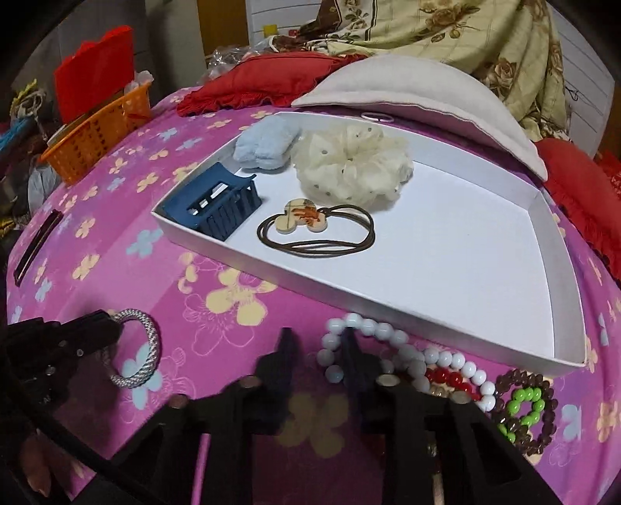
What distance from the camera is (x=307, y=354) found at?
12.4 centimetres

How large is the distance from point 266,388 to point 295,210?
0.129 m

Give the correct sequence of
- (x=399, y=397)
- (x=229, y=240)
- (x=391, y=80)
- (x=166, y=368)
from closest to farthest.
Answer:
1. (x=399, y=397)
2. (x=166, y=368)
3. (x=229, y=240)
4. (x=391, y=80)

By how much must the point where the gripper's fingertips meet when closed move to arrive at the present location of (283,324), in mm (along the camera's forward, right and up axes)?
(5, -18, 9)

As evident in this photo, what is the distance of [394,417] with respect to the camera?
0.061 meters

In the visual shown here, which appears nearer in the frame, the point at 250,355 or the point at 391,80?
the point at 250,355

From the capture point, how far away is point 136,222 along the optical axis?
0.192 m

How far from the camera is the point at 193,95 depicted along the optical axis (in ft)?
1.309

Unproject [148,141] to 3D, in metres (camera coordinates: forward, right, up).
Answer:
(0.324, -0.316, 0.259)

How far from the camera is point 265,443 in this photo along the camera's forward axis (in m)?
0.097

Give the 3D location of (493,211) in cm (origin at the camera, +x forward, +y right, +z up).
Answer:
(18.7, 18.4, 6.6)

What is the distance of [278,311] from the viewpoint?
13.9 cm

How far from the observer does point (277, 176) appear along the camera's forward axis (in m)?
0.209

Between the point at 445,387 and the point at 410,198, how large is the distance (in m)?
0.154

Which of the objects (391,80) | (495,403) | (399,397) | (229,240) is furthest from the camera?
(391,80)

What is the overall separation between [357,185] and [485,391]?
15.9 cm

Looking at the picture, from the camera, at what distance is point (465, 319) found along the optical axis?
5.09 inches

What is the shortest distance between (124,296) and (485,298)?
27.0cm

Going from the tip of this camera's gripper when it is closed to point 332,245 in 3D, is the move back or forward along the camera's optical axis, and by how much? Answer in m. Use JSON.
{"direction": "forward", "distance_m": 0.031}

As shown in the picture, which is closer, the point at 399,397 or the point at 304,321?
the point at 399,397

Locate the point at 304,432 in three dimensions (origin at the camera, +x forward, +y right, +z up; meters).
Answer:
(0.101, -0.004, -0.077)

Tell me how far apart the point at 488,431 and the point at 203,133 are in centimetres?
44.2

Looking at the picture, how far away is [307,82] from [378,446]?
502 millimetres

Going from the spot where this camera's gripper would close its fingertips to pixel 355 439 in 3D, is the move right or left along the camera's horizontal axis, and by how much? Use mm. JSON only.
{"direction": "right", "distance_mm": 20}

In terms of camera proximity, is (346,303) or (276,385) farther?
(346,303)

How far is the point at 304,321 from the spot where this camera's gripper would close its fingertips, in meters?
0.013

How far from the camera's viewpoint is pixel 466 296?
0.138m
